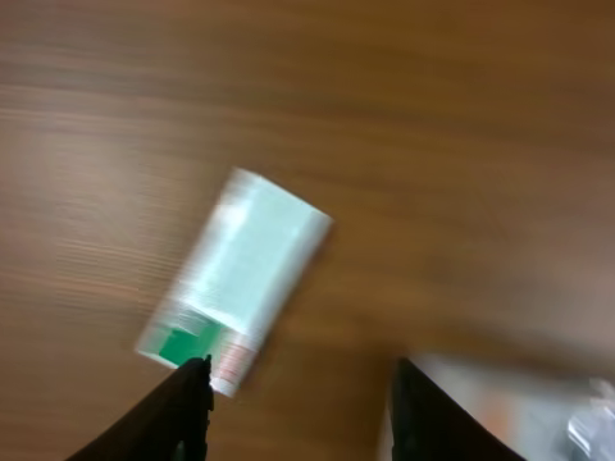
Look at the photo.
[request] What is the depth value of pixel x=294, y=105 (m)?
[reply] about 0.273 metres
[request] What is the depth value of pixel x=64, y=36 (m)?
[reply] about 0.265 metres
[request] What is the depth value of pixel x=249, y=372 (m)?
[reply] about 0.262 metres
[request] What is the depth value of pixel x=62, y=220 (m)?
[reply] about 0.259 metres
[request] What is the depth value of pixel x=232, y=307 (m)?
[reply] about 0.247 metres
